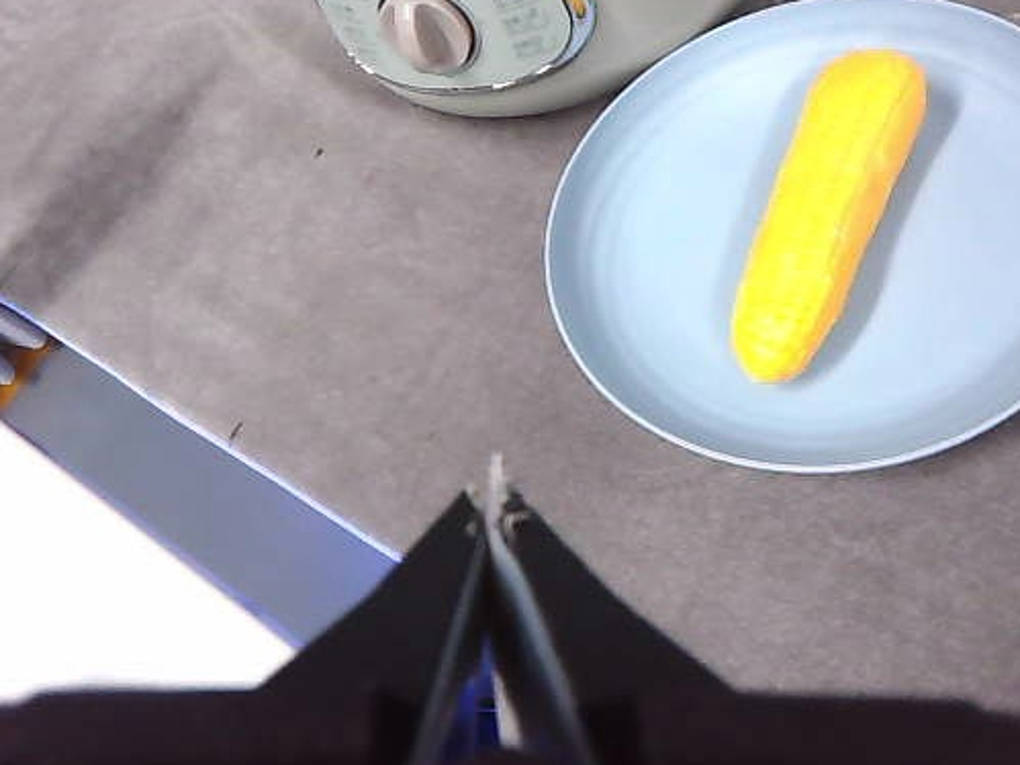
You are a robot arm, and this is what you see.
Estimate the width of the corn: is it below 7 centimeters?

Yes.

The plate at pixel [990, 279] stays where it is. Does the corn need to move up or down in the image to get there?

down

